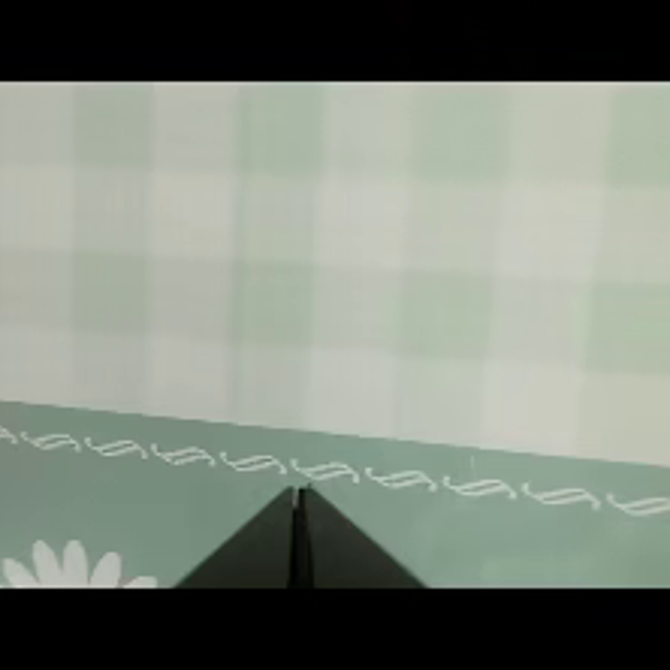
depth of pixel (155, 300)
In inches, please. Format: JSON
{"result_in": 13.4}

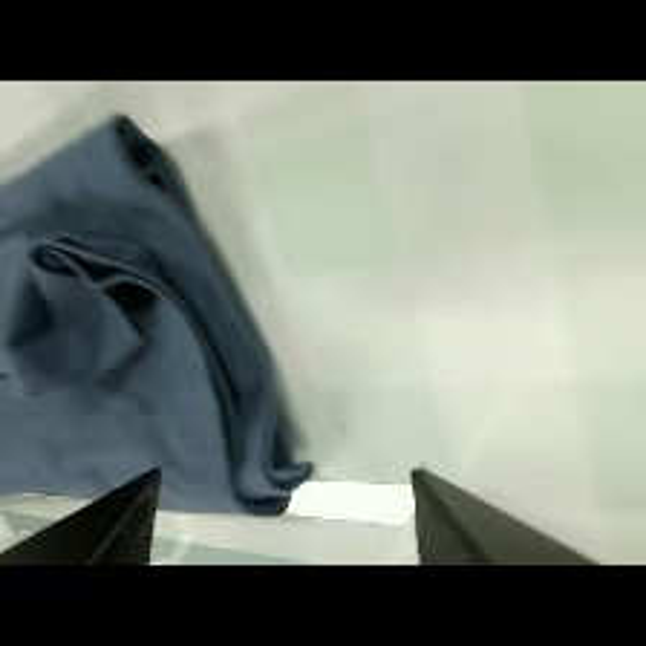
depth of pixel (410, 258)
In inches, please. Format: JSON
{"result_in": 7.6}

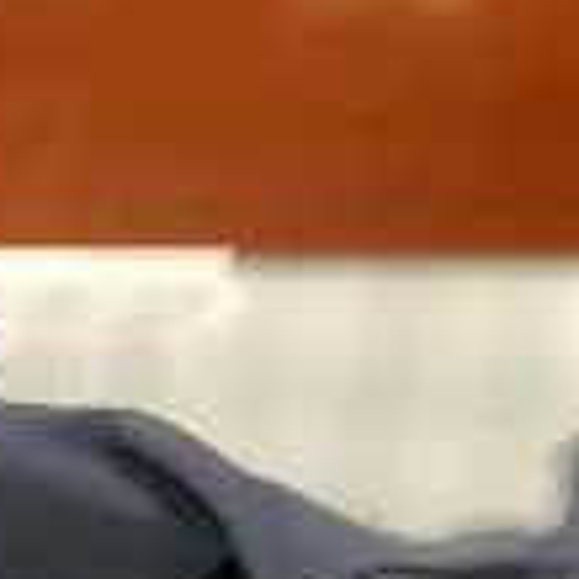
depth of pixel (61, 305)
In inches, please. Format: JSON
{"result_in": 31.5}

